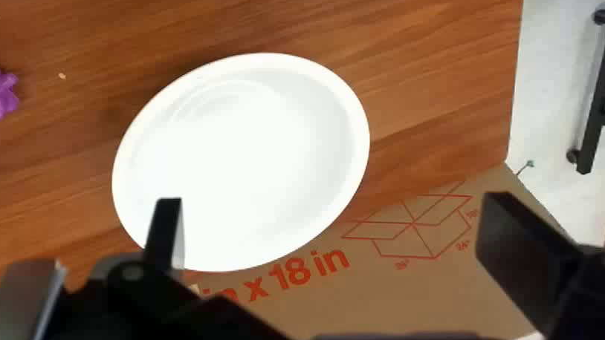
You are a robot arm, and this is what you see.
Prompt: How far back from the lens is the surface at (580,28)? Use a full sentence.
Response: The depth at the surface at (580,28) is 63.5 inches.

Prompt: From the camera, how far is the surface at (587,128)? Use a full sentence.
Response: Relative to the camera, the surface at (587,128) sits at a depth of 70.5 inches.

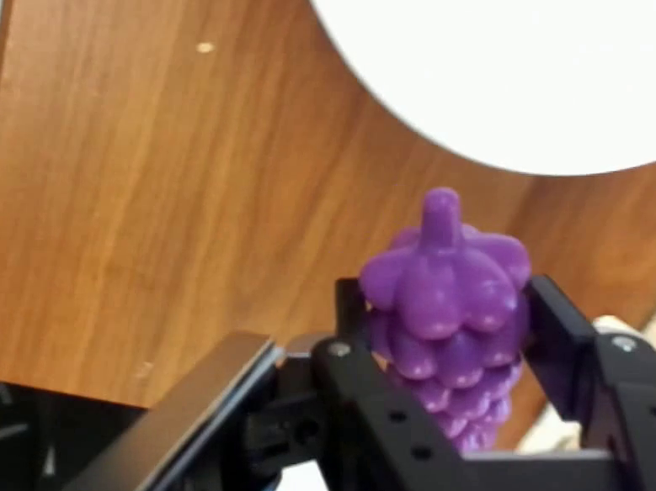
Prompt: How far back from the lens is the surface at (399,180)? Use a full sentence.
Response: The depth at the surface at (399,180) is 11.8 inches.

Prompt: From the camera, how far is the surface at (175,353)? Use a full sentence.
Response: Relative to the camera, the surface at (175,353) sits at a depth of 13.0 inches.

